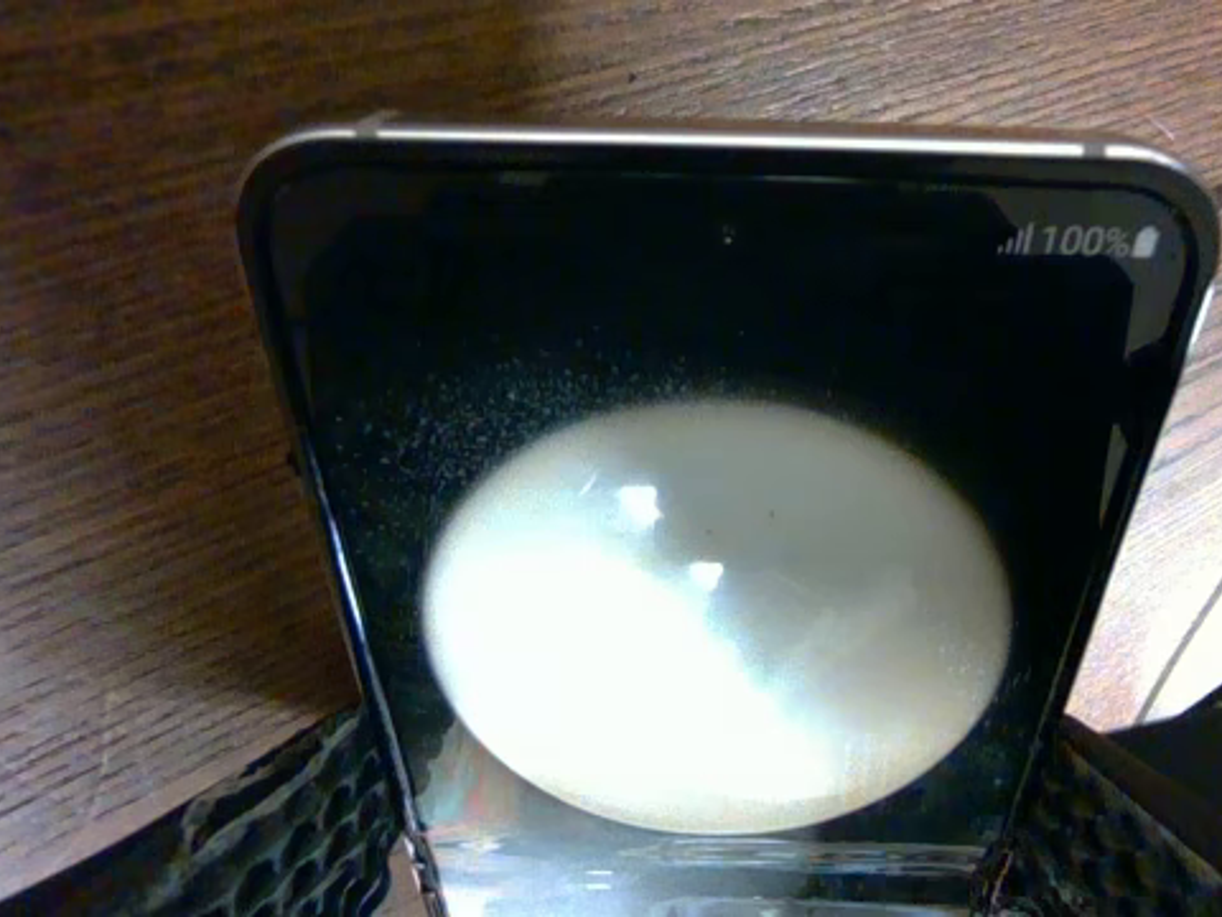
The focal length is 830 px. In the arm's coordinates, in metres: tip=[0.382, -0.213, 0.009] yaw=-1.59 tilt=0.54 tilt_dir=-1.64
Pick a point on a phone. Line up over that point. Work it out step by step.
Phone: at (726, 380)
Going straight down, the gripper lands at: (716, 753)
Gap right in the picture: about -0.003 m
Gap up in the picture: about 0.049 m
Picture right, in the arm's axes = (cos(yaw), sin(yaw)) = (cos(-1.59), sin(-1.59)) = (-0.019, -1.000)
Picture up, in the arm's axes = (-sin(yaw), cos(yaw)) = (1.000, -0.019)
Move = gap right * picture right + gap up * picture up = -0.003 * (-0.019, -1.000) + 0.049 * (1.000, -0.019) = (0.049, 0.002) m
Goal = tip + move = (0.382, -0.213) + (0.049, 0.002) = (0.431, -0.211) m
Distance to move = sqrt(0.049^2 + 0.002^2) = 0.049 m
Lined up already (within 0.02 m)? 0.049 >= 0.02, so no
